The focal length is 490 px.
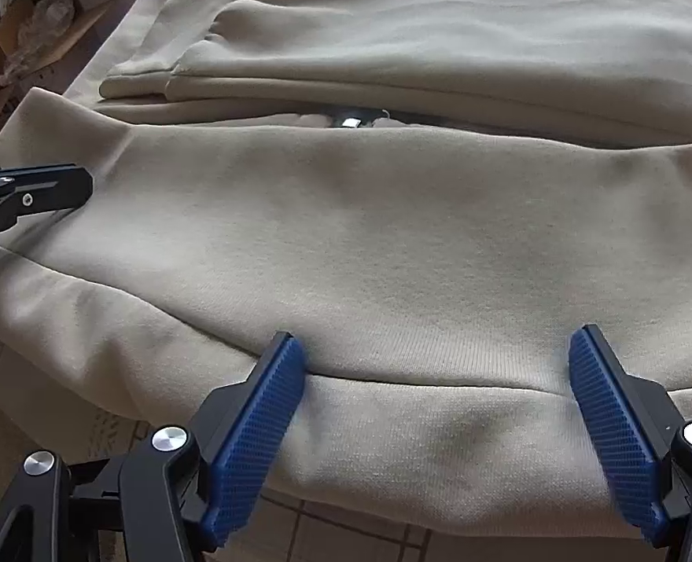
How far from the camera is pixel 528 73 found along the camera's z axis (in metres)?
0.15

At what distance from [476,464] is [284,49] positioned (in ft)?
0.67

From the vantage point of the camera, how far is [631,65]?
142 millimetres

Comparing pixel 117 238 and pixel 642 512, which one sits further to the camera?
pixel 117 238

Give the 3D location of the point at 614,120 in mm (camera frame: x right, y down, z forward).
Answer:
(94, -56, 145)

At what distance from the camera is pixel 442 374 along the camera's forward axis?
11.9 centimetres

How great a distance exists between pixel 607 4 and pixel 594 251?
0.14 metres

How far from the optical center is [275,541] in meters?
0.12

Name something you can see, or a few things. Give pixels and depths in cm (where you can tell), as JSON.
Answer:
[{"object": "hem band", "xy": [443, 405]}, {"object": "zipper", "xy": [351, 120], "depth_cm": 18.2}]

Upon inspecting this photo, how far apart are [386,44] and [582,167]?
0.344 feet

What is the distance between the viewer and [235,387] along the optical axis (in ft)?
0.34

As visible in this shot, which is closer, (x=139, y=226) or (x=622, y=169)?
(x=622, y=169)

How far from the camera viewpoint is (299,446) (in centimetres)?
11.7

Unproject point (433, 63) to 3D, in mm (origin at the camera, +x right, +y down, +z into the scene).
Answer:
(31, -82, 167)

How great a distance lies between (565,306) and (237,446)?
91 mm

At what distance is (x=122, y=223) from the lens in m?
0.19

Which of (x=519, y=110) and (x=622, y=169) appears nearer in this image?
(x=622, y=169)

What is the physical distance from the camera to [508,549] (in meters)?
0.10
